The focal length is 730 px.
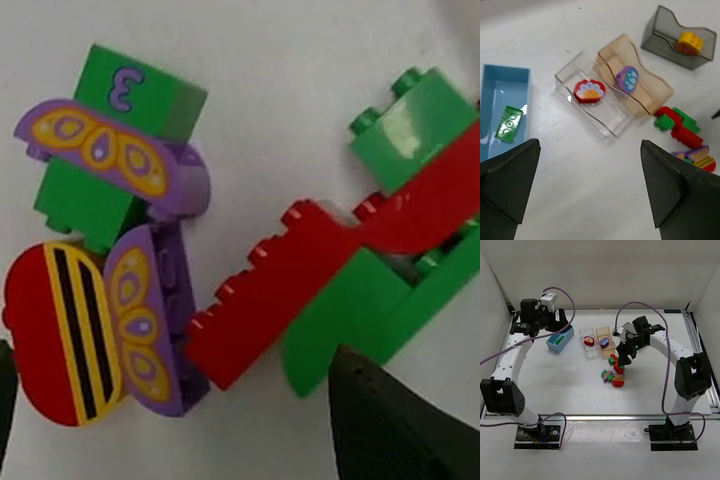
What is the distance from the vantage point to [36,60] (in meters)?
0.268

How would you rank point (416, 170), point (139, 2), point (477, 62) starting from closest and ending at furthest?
point (416, 170)
point (477, 62)
point (139, 2)

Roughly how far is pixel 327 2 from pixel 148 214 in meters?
0.091

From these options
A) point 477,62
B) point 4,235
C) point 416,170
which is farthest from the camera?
point 4,235

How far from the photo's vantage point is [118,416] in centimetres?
27.1

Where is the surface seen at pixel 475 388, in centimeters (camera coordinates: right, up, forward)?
(7.7, -4.9, 23.8)

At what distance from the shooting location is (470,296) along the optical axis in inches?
9.32

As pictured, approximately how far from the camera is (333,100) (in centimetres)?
24.3

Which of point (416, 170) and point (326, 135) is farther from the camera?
point (326, 135)

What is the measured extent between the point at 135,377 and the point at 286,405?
0.056 metres

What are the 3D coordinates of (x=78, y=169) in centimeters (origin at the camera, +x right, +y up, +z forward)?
(-5.2, 2.3, 23.3)

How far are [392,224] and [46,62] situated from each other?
14.2cm

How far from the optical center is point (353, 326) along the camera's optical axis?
21.6 centimetres

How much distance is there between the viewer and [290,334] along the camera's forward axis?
22.0 centimetres

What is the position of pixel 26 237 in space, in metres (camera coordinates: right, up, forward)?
(-0.082, 0.001, 0.275)

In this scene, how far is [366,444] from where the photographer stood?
118mm

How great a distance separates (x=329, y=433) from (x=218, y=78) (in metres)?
0.129

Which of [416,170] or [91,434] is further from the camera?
[91,434]

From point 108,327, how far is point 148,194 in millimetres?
46

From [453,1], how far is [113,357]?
156 millimetres

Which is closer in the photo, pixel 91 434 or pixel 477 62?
pixel 477 62

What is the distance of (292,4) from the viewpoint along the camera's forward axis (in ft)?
0.800

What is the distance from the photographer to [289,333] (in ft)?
0.724
